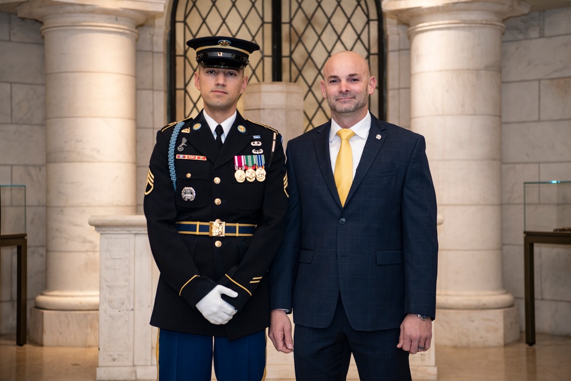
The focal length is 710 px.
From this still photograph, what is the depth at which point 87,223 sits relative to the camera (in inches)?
271

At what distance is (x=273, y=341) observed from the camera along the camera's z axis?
3076mm

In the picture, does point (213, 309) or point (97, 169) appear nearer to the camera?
point (213, 309)

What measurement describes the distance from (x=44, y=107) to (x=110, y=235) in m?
2.91

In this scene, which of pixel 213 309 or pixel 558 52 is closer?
pixel 213 309

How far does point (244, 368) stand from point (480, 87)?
4.82 m

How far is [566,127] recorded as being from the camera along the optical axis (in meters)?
7.45

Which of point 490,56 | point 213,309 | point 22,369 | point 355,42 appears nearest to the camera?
point 213,309

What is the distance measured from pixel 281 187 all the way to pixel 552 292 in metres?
5.27

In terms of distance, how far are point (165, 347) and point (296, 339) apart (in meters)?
0.56

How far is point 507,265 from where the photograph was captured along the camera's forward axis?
7711 millimetres

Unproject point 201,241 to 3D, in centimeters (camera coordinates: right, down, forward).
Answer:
(-36, 21, 301)

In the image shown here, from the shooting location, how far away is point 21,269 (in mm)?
6891

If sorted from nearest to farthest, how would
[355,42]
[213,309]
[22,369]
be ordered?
[213,309] < [22,369] < [355,42]

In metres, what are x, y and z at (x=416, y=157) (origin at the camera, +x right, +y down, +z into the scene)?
(0.56, -0.14, 3.06)

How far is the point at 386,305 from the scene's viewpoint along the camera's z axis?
3.00 m

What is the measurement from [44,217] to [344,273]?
546 cm

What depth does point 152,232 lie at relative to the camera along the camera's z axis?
298 centimetres

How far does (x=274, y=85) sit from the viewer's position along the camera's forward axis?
24.3ft

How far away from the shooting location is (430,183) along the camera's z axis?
3.07 m

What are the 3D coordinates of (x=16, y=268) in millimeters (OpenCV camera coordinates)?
(-2853, 829, 7543)

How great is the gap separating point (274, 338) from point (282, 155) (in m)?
0.80

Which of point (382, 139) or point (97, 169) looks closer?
point (382, 139)
